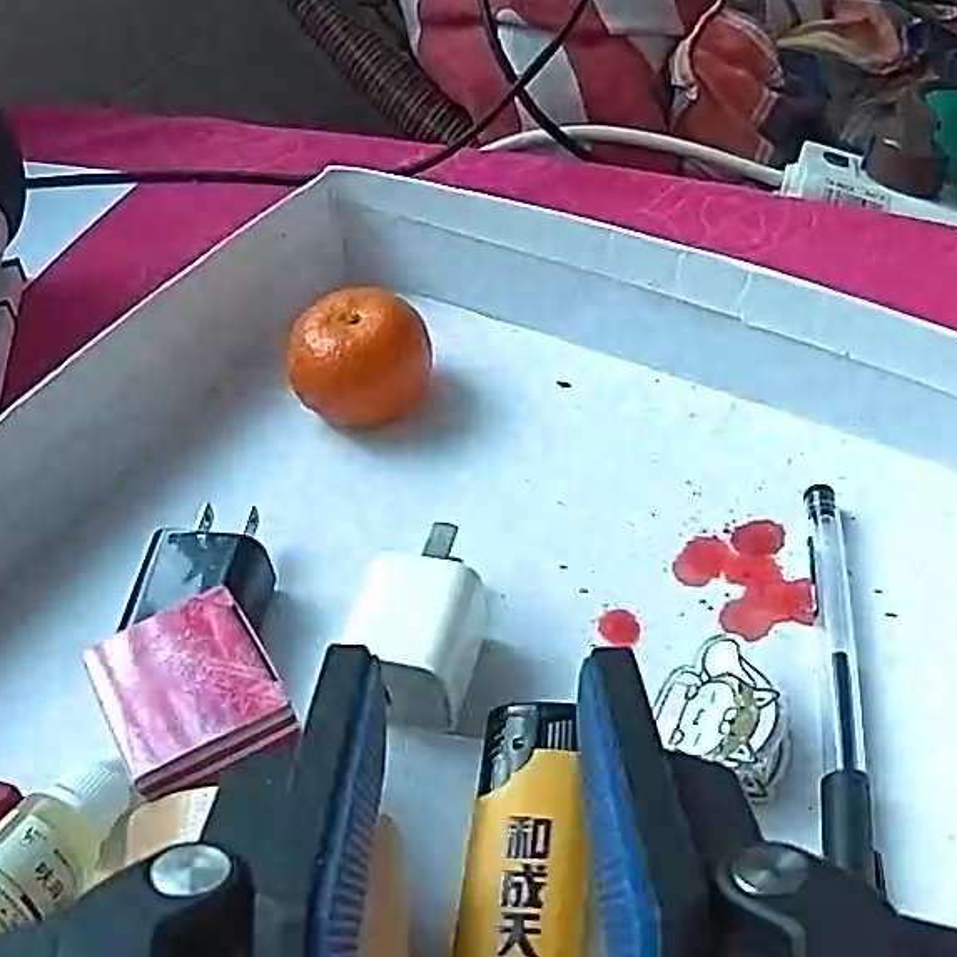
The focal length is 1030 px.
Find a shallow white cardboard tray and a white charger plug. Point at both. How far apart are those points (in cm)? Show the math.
Shallow white cardboard tray: at (632, 396), depth ≈ 29.3 cm
White charger plug: at (418, 615), depth ≈ 20.8 cm
Difference across the image ≈ 7.2 cm
Depth difference = 29.3 - 20.8 = 8.5 cm
Distance = √(difference across the image² + depth difference²) = √(7.2² + 8.5²) = 11.1 cm
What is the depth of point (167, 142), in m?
0.441
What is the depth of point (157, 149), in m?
0.436
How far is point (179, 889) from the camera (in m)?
0.074
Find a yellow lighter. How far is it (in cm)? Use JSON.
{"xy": [520, 939], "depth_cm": 16.3}
